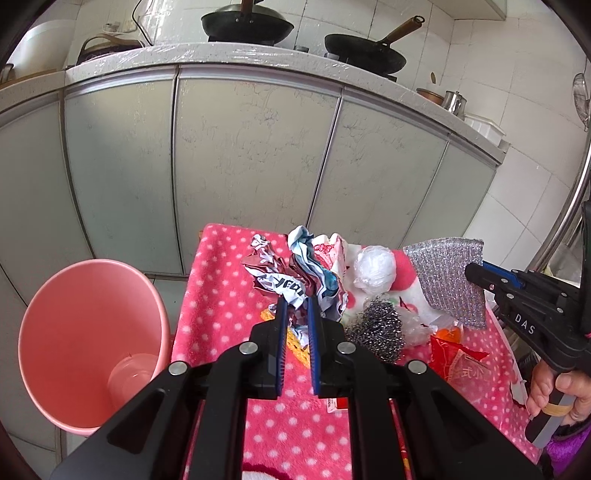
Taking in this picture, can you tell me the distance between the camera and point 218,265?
0.262 m

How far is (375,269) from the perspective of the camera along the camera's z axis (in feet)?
0.853

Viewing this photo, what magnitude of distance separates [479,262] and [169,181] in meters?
0.641

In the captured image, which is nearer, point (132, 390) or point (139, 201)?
point (132, 390)

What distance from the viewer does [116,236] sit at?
58.6 centimetres

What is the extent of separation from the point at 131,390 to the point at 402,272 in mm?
494

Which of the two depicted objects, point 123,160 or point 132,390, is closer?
point 132,390

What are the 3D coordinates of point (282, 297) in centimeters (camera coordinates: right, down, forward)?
(-0.7, 3.0, 11.9)

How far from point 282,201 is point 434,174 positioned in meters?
0.507

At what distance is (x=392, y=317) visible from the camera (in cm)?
19.1

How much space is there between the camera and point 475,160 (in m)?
0.621

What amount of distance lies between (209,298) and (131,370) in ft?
0.903

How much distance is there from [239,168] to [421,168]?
1.774ft

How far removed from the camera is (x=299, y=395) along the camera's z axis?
0.564ft

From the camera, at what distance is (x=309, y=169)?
1.915 feet

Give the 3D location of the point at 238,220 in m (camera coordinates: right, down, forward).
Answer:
(-0.162, -0.055, 0.644)

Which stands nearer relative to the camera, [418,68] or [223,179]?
[223,179]

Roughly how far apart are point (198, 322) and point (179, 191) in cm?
46.6

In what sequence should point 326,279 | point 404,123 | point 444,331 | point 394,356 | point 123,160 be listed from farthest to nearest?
point 404,123
point 123,160
point 444,331
point 394,356
point 326,279

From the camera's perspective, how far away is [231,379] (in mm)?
60

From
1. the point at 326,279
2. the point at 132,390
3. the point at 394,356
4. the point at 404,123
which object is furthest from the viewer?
the point at 404,123

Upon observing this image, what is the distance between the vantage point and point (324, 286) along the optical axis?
5.08 inches

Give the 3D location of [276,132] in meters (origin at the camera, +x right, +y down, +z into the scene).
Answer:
(-0.046, -0.255, 0.508)
